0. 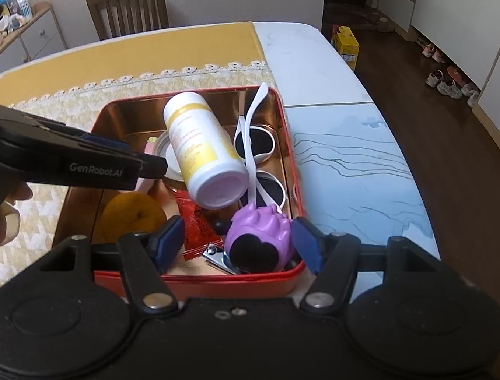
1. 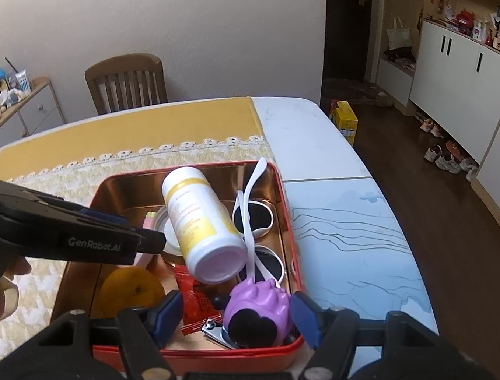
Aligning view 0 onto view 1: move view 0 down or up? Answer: down
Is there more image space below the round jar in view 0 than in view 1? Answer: yes
